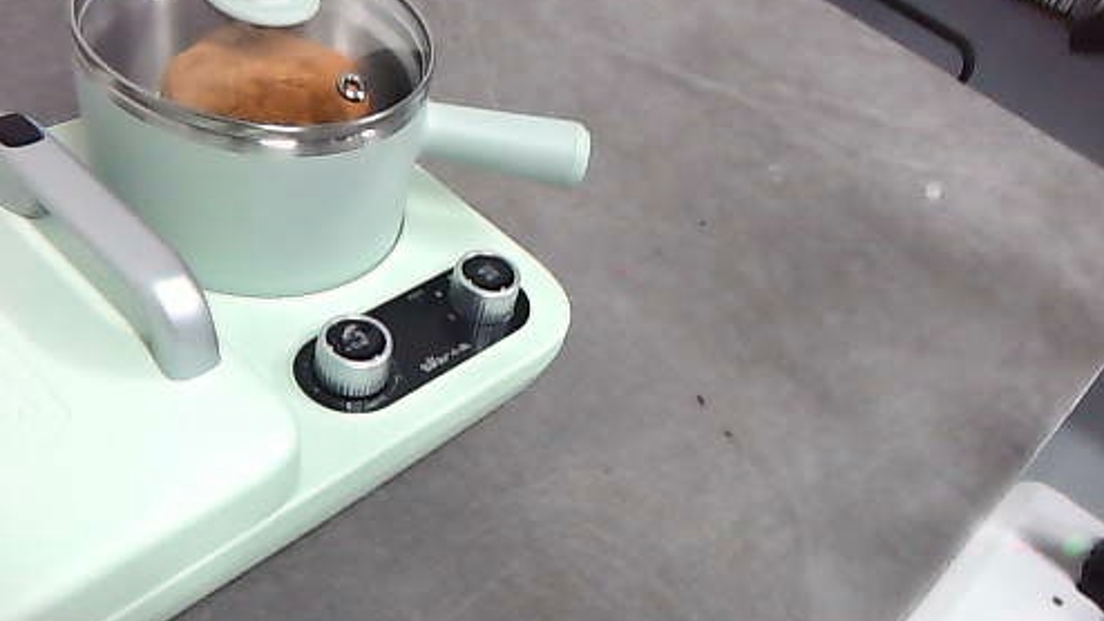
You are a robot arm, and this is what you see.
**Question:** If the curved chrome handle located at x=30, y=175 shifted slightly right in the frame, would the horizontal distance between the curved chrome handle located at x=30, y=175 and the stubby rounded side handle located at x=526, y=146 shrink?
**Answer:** yes

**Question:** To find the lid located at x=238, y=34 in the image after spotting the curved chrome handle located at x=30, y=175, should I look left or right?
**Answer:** right

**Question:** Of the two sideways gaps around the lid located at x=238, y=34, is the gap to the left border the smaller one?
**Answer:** yes

